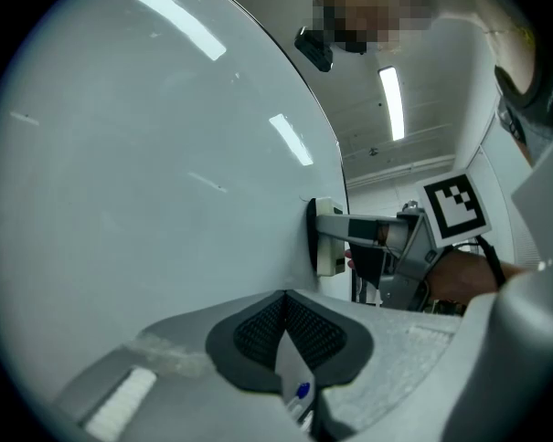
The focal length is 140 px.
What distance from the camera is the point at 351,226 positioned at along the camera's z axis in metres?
0.143

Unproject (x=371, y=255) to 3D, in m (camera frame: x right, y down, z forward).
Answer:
(0.126, 0.046, 0.159)

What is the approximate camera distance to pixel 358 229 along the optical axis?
0.137 m

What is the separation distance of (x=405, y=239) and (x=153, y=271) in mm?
205

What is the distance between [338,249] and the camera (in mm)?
186

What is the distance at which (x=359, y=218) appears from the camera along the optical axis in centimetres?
13.7

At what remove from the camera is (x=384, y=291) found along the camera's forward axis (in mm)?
119

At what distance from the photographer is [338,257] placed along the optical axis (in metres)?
0.186

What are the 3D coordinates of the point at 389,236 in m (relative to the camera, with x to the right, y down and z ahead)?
(0.118, 0.016, 0.120)

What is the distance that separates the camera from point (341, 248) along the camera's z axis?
19.2 cm

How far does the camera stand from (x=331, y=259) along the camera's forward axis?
17.5 cm
